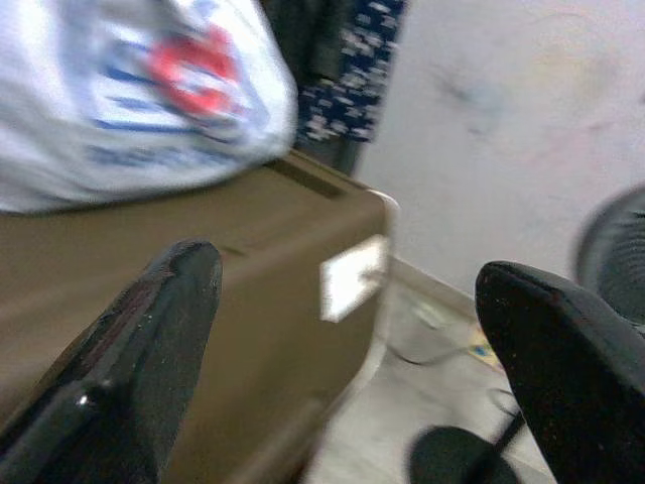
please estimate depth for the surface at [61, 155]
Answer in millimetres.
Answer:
250 millimetres
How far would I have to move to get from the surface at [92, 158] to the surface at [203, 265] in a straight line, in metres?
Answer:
0.22 metres
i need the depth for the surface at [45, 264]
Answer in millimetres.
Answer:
228 millimetres
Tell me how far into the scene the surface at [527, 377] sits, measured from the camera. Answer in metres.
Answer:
0.08 metres
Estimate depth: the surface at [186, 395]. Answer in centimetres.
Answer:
8 centimetres
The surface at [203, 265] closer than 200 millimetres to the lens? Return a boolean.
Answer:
true
